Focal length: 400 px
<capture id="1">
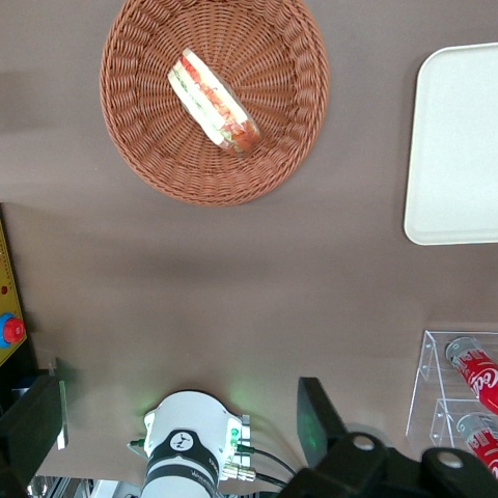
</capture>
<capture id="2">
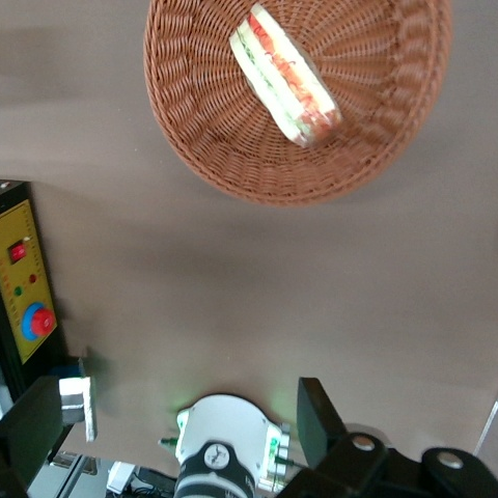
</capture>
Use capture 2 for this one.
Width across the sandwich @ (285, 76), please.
My estimate is 5.5 centimeters.
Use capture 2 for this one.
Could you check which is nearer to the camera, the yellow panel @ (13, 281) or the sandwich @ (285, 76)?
The sandwich sits closer.
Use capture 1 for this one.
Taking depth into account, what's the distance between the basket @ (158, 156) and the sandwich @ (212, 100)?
Roughly 13.8 centimeters.
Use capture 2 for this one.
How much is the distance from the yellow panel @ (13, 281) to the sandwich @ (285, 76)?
Around 44.1 centimeters, point to point.
